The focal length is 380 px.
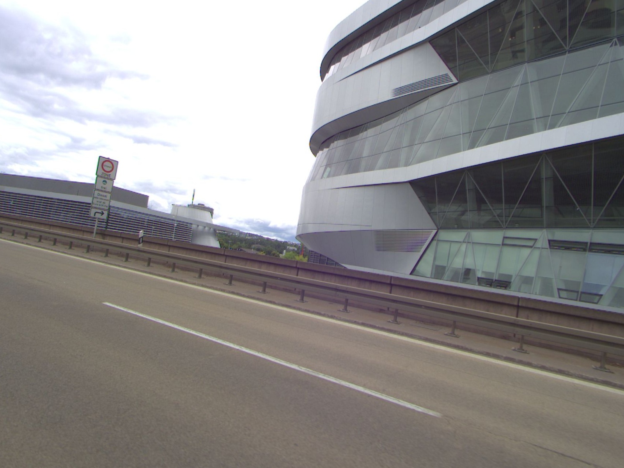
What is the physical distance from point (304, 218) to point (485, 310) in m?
45.3

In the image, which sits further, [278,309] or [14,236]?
[14,236]

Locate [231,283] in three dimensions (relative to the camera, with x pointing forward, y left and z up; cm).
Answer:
(1191, 251, -148)

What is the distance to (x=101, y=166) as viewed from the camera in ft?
54.8

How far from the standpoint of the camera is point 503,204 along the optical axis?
32676 mm

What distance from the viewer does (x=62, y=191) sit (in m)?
16.1

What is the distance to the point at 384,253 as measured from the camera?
41.6 metres

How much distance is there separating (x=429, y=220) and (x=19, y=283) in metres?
34.8

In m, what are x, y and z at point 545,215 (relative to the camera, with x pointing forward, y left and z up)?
(30.66, -18.44, 1.37)

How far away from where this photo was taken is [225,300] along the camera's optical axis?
31.1 ft

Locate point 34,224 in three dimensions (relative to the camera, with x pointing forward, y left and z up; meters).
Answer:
(20.25, 14.77, 0.48)

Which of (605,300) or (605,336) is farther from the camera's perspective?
(605,300)

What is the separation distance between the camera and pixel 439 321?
960 centimetres

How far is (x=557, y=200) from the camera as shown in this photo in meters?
29.9

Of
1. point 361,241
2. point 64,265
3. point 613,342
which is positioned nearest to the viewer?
point 613,342

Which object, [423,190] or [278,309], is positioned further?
[423,190]

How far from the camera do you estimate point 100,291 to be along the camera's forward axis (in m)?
8.25

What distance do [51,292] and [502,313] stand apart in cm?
965

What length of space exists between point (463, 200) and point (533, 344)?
2856cm

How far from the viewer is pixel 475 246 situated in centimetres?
3449

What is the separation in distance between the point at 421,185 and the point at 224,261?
2883cm

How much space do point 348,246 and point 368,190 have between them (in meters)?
6.88

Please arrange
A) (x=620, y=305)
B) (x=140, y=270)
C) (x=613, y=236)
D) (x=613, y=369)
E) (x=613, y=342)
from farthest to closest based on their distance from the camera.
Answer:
(x=613, y=236)
(x=620, y=305)
(x=140, y=270)
(x=613, y=369)
(x=613, y=342)
